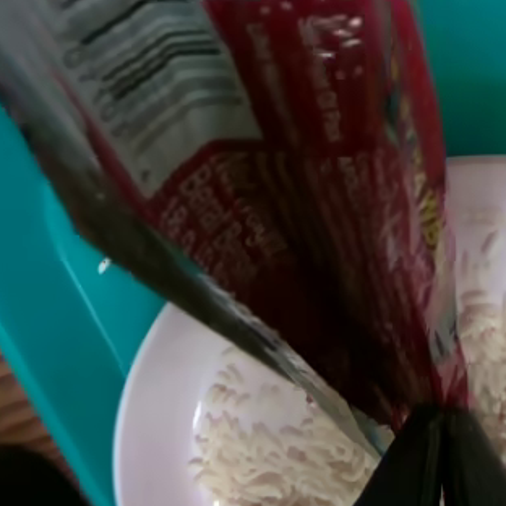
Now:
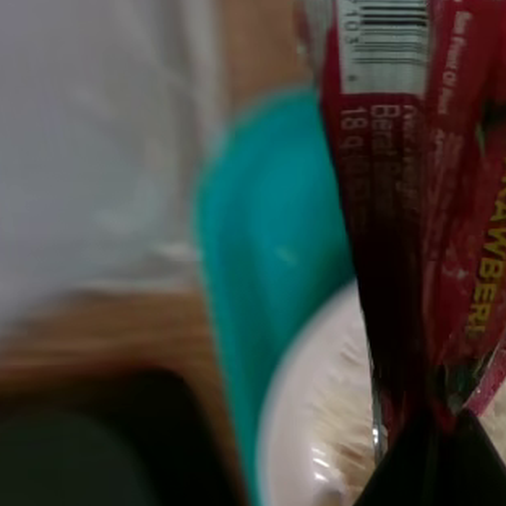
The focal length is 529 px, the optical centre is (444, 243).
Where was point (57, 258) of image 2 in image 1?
out of view
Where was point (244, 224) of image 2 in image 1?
[28, 235]
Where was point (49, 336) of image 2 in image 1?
out of view
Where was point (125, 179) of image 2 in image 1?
out of view
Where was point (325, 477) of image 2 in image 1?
out of view
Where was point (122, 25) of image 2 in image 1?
out of view
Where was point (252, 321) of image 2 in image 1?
[81, 365]
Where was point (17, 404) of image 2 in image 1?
out of view
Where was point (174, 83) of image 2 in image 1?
out of view
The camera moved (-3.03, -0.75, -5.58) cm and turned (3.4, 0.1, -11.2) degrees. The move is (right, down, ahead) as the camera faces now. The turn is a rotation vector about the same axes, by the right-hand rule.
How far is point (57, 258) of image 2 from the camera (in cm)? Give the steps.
Same point in image 1: out of view, so can't triangulate
Depth ≈ 20.6 cm
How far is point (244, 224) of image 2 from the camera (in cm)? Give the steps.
Same point in image 1: (28, 235)
Lens distortion: too large to triangulate
Depth ≈ 18.3 cm
